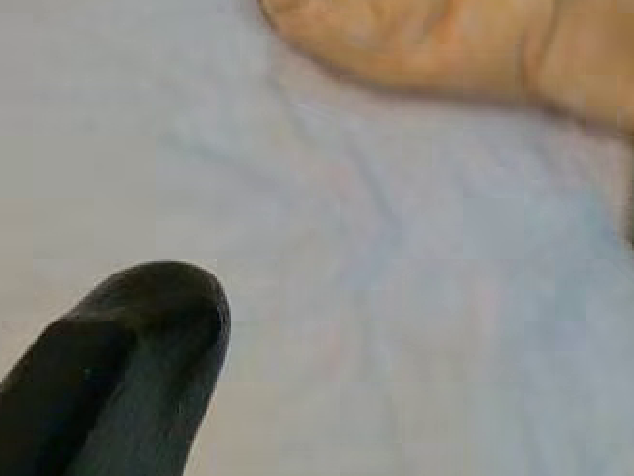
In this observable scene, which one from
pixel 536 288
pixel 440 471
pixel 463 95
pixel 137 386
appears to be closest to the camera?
pixel 137 386

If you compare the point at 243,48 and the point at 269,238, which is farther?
the point at 243,48

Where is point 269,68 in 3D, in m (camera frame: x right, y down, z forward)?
(-0.018, -0.068, 0.318)

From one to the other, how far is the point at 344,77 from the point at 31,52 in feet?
0.41

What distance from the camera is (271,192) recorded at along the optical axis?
280 millimetres

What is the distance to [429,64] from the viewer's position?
11.77 inches

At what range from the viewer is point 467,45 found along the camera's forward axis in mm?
295

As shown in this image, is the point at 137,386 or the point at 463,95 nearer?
the point at 137,386

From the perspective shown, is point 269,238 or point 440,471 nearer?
point 440,471

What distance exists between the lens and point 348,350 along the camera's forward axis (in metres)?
0.24

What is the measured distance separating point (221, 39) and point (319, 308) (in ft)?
0.45

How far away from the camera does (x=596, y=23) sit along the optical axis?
289 mm

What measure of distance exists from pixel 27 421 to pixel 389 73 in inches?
10.07

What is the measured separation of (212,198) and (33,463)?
218mm

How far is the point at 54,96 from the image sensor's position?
0.31 m

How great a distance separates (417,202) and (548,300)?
2.27 inches

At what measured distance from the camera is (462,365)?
0.24 meters

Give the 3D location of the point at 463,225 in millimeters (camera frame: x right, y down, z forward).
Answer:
(52, -4, 271)

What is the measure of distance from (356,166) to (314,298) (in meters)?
0.06

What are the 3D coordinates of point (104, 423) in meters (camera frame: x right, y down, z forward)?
(-0.018, 0.016, 0.069)

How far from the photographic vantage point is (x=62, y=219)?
27.4 cm

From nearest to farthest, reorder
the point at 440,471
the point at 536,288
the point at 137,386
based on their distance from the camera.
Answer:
the point at 137,386, the point at 440,471, the point at 536,288

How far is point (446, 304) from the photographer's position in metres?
0.25
